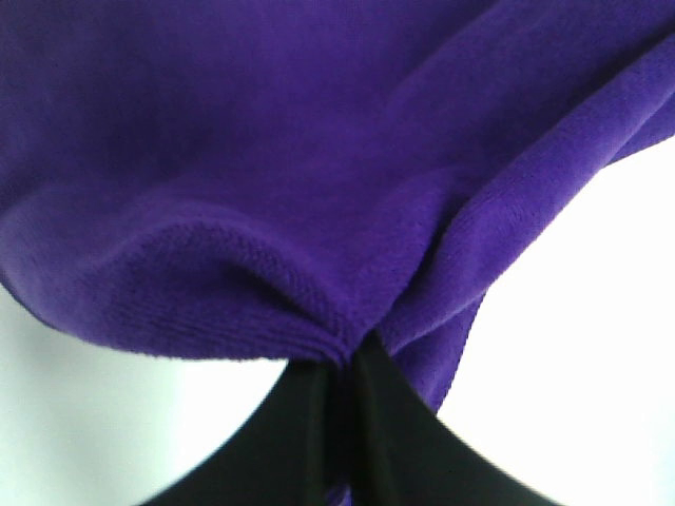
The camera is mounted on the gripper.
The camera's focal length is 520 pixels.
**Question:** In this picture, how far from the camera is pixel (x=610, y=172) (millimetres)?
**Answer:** roughly 303 mm

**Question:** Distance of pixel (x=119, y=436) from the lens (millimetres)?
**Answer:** roughly 221 mm

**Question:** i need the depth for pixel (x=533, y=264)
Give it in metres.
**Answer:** roughly 0.286 m

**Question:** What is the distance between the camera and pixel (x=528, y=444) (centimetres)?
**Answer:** roughly 28.3 cm

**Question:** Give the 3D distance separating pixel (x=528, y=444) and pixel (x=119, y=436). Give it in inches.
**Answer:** roughly 8.1 in

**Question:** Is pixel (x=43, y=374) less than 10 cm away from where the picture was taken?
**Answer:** no

